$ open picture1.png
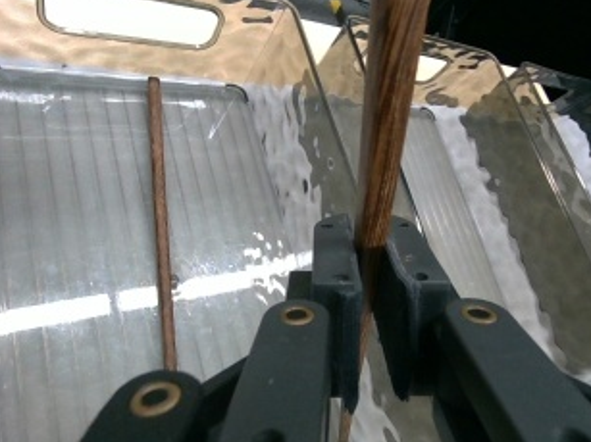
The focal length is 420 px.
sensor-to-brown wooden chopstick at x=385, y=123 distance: 2.9 inches
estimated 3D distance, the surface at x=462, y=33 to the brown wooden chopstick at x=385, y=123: 60.1 inches
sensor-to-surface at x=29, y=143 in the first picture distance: 8.5 inches
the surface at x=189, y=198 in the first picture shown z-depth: 9.5 inches
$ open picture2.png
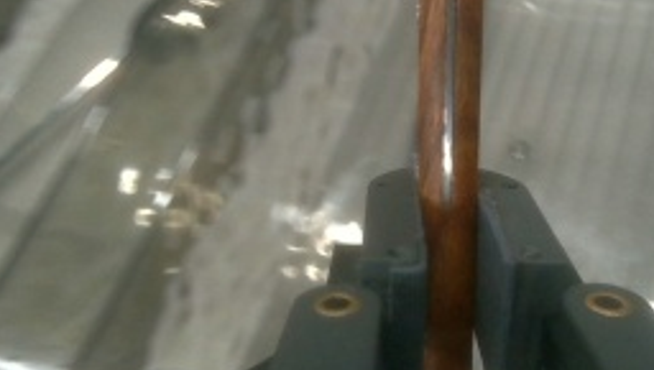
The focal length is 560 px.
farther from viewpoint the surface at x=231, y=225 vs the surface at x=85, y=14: The surface at x=85, y=14
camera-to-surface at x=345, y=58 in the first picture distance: 9.8 inches
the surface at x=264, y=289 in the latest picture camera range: 8.7 inches
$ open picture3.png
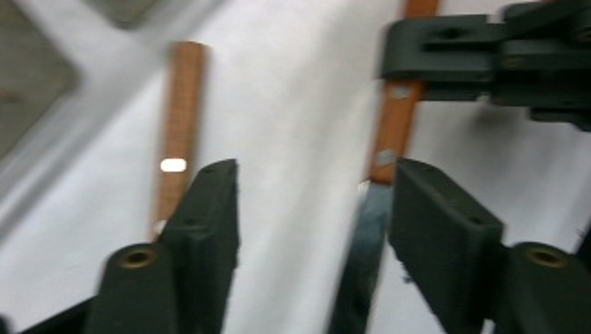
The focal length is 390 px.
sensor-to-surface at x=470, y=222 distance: 2.8 inches
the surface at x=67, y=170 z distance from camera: 6.8 inches
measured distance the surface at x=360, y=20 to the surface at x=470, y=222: 6.4 inches
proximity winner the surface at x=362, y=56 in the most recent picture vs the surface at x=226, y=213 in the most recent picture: The surface at x=226, y=213 in the most recent picture
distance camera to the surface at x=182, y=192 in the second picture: 10.0 inches
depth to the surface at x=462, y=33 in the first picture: 53.5 inches
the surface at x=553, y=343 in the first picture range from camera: 11.6 inches
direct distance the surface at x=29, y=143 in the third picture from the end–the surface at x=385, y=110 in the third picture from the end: 8.1 inches
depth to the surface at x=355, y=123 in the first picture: 9.6 inches
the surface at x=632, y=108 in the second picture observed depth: 8.0 inches
